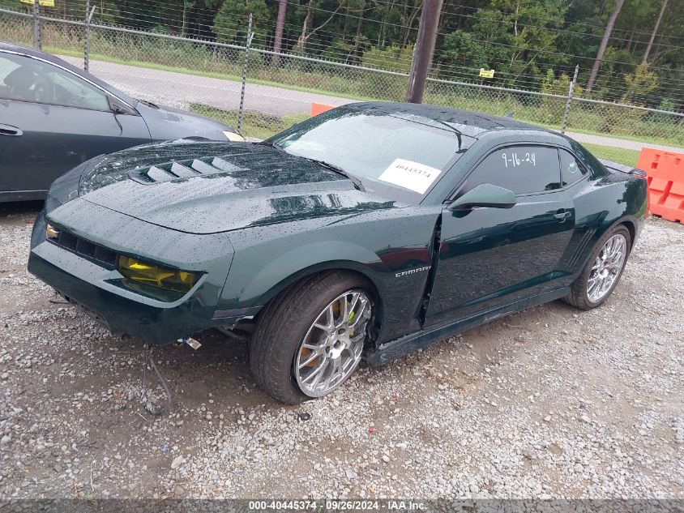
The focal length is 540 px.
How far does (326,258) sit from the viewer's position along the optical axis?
249 centimetres

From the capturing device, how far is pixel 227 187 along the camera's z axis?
2716 millimetres

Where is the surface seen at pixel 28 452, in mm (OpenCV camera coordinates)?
(-1309, 820, 2259)

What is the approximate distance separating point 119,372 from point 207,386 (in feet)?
1.54

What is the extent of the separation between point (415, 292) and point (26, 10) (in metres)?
23.0

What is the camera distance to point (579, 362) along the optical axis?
3822 mm

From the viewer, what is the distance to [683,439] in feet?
10.2

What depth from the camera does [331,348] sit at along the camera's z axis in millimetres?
2801

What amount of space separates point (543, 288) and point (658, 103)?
3402 centimetres

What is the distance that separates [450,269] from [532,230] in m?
0.81

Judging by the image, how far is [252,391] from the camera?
286cm

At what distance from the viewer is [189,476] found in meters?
2.28

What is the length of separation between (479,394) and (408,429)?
645 mm

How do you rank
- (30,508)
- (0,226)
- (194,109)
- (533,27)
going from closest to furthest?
(30,508)
(0,226)
(194,109)
(533,27)

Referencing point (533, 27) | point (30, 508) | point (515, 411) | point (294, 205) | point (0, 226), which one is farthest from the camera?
point (533, 27)

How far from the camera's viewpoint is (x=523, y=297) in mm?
3823

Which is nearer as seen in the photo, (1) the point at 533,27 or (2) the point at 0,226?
(2) the point at 0,226

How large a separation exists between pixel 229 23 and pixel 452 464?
27947 millimetres

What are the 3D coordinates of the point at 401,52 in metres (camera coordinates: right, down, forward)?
(3.04, -10.42, 27.60)

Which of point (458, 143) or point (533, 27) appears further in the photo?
point (533, 27)

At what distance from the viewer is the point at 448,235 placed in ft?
9.93

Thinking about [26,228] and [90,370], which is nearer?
[90,370]

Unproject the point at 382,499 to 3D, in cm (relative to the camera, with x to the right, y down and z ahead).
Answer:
(18, 106, 235)
